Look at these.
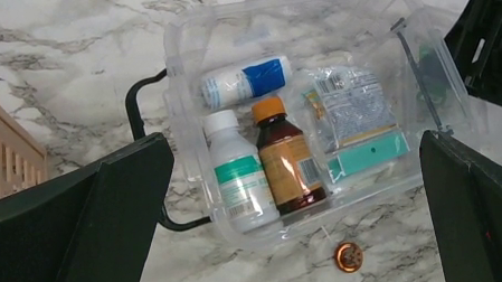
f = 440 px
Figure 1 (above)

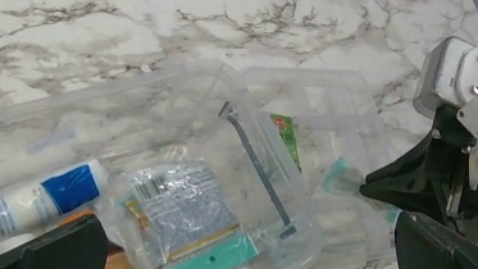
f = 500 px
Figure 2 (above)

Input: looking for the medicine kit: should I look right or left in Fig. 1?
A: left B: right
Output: B: right
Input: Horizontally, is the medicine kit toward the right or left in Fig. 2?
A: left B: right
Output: A: left
